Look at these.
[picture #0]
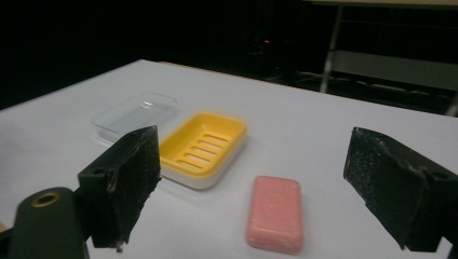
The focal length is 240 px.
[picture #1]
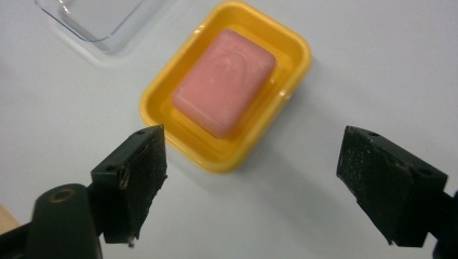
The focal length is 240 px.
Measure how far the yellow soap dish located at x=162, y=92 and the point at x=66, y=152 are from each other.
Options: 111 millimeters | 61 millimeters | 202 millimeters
111 millimeters
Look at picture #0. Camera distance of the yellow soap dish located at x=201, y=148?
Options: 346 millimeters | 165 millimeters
346 millimeters
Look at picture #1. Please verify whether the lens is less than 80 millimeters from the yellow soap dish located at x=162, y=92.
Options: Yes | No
No
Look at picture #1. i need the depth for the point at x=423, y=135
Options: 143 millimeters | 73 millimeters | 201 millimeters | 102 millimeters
201 millimeters
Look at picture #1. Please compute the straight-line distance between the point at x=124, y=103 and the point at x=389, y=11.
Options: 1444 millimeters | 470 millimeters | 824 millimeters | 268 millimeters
268 millimeters
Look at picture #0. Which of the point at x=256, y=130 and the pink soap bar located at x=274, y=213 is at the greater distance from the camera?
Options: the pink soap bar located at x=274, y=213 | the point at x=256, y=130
the point at x=256, y=130
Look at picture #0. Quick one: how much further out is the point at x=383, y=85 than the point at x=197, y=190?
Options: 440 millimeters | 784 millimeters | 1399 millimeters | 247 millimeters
1399 millimeters
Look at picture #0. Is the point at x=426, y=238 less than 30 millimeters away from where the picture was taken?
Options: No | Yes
No
